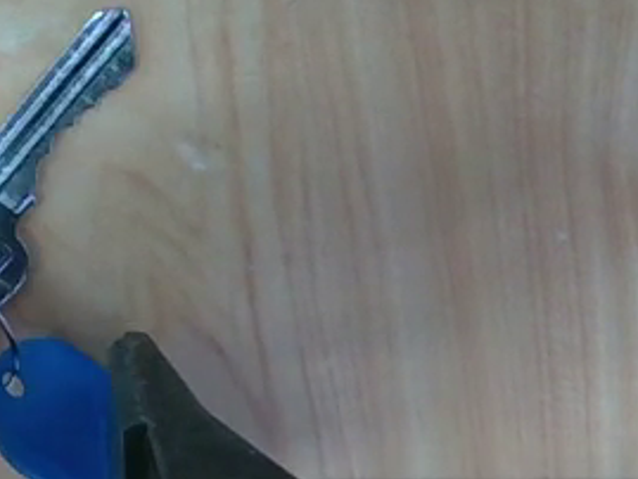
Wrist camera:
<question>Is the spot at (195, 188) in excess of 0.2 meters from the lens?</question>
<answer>no</answer>
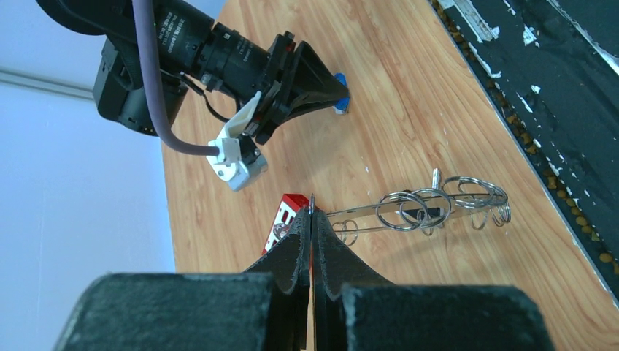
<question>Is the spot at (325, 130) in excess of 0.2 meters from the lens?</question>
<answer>yes</answer>
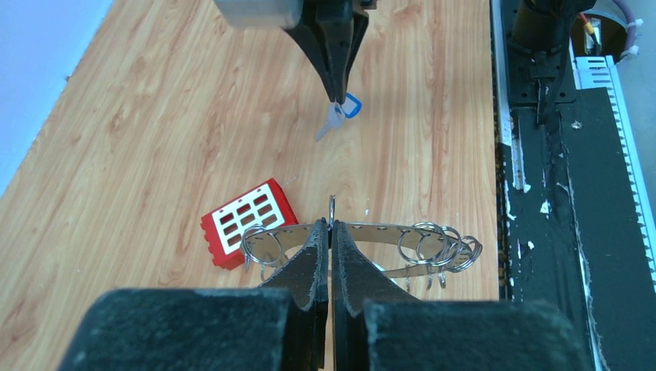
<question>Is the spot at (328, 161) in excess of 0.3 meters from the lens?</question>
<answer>yes</answer>
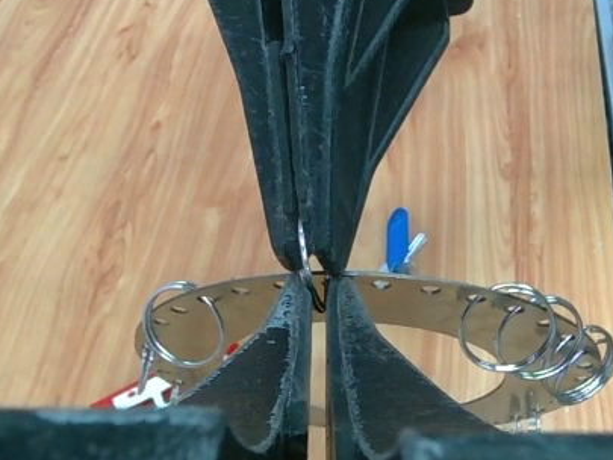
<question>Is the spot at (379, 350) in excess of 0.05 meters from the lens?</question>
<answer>yes</answer>
